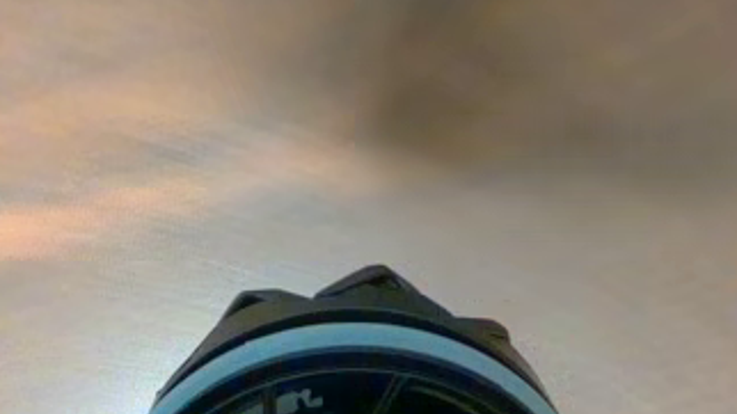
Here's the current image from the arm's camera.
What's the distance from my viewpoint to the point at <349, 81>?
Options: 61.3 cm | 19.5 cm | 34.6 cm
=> 19.5 cm
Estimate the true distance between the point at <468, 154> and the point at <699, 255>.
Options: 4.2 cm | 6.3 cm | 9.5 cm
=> 6.3 cm
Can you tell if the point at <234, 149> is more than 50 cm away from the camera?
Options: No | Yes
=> No
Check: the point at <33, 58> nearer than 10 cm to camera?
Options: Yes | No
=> No
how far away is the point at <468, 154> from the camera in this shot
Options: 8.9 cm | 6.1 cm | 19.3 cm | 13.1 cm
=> 19.3 cm
